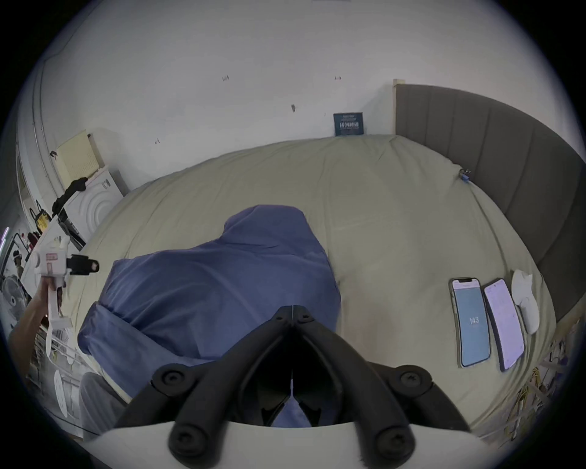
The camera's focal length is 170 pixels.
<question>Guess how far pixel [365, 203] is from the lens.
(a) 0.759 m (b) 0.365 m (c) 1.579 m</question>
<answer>(b)</answer>
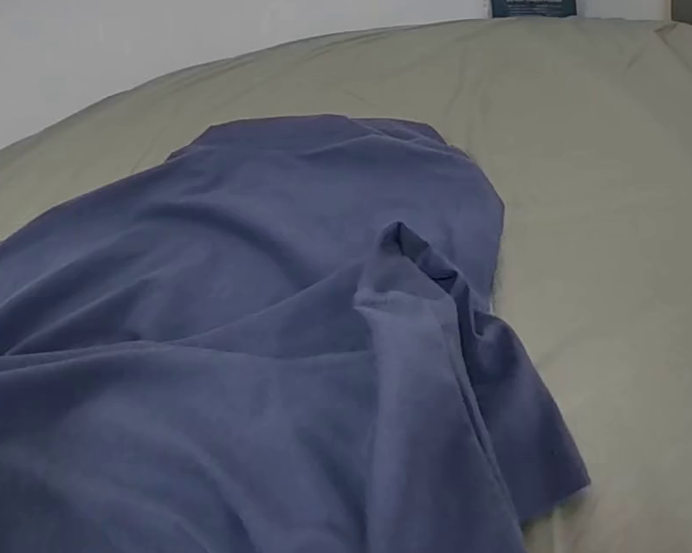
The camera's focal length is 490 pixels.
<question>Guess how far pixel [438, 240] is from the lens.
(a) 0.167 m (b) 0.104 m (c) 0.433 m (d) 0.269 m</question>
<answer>(d)</answer>
